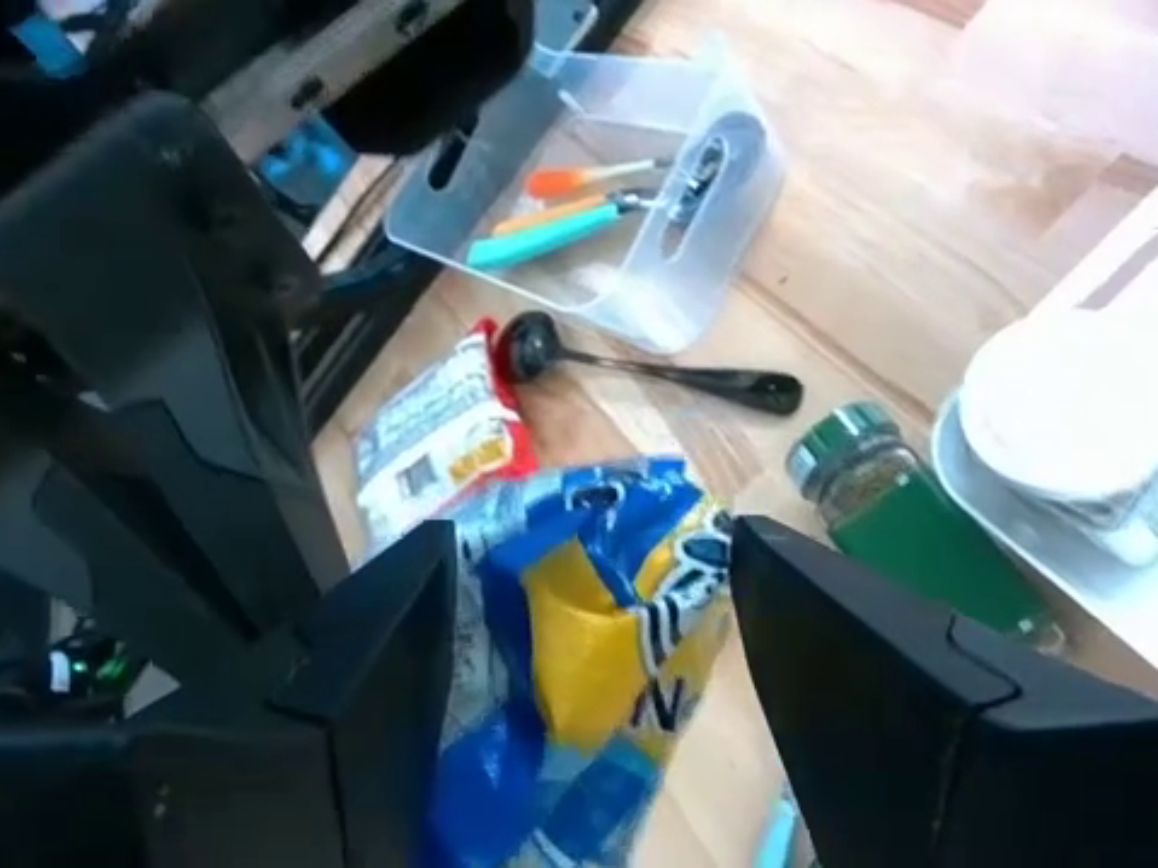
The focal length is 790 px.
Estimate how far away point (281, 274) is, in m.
0.12
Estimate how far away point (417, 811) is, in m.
0.08
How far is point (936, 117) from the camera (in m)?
0.35
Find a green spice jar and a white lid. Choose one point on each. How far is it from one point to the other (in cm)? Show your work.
Green spice jar: at (895, 525), depth ≈ 27.0 cm
White lid: at (1067, 400), depth ≈ 18.7 cm
Offset in the image plane ≈ 4.0 cm
Depth offset = 27.0 - 18.7 = 8.3 cm
Distance = sqrt(offset in the image plane^2 + depth offset^2) = sqrt(4.0^2 + 8.3^2) = 9.2 cm
